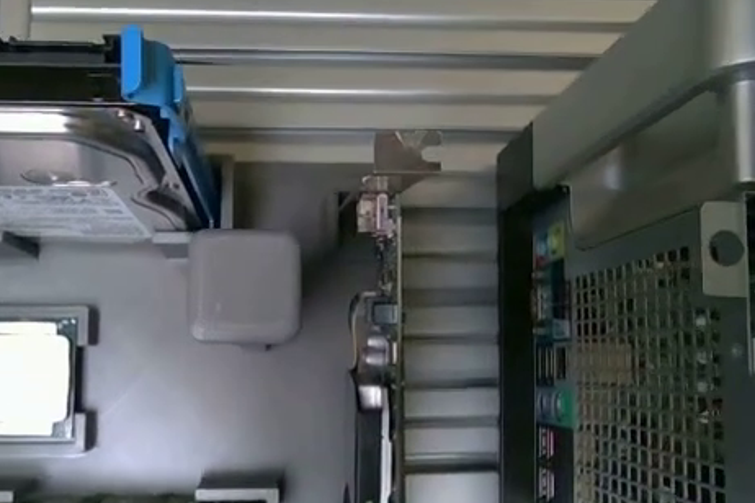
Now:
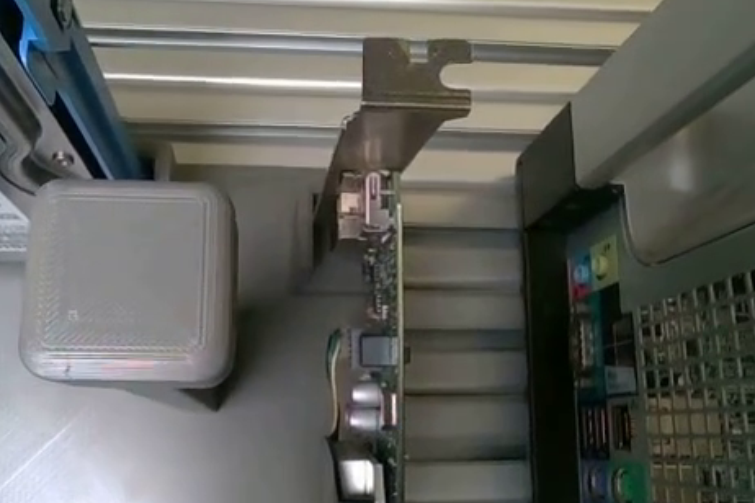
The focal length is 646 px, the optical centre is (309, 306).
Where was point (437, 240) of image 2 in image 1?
[434, 218]
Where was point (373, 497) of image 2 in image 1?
[381, 410]
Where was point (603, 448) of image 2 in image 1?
[550, 377]
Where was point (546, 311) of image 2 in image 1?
[515, 275]
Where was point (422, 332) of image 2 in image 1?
[420, 290]
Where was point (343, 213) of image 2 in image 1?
[361, 214]
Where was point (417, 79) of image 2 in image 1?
[408, 156]
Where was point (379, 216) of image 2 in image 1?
[386, 223]
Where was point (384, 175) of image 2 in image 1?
[390, 195]
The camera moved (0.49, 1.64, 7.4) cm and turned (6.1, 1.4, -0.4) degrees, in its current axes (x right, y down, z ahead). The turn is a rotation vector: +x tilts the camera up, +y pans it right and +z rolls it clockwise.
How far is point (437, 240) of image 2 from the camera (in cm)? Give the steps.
In image 1: (434, 218)
Lens distortion: small
Corrected for the turn = (434, 218) rotated by (-6.1, -1.4, 0.4) degrees = (417, 288)
Disparity in y = 288 - 240 = 48 px
Pixels from centre = 288 - 306 = -18 px
Depth = (focal length * move down - pixels from centre * move ahead) / disparity = (646 * 1.64 - (-18) * 7.4) / 48 = (1059.44 - (-133.2)) / 48 = 1192.64 / 48 = 24.8 cm
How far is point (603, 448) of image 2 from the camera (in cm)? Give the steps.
In image 1: (550, 377)
Lens distortion: small
Corrected for the turn = (550, 377) rotated by (-6.1, -1.4, 0.4) degrees = (535, 448)
Disparity in x = 535 - 603 = -68 px
Pixels from centre = 535 - 309 = 226 px
Depth = (focal length * move right - pixels from centre * move ahead) / disparity = (646 * 0.49 - 226 * 7.4) / (-68) = (316.54 - 1672.4) / (-68) = -1355.86 / (-68) = 19.9 cm
